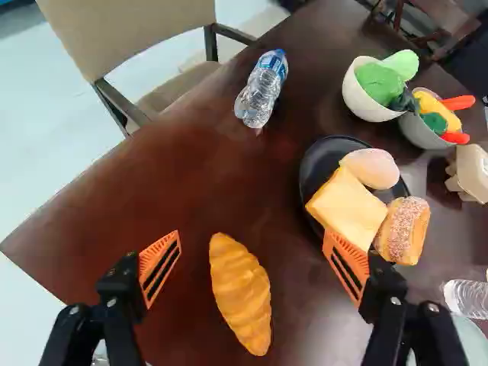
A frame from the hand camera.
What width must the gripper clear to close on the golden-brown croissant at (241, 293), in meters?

about 0.07 meters

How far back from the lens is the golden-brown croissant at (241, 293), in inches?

about 8 inches

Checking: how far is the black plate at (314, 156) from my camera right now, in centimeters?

about 34 centimeters

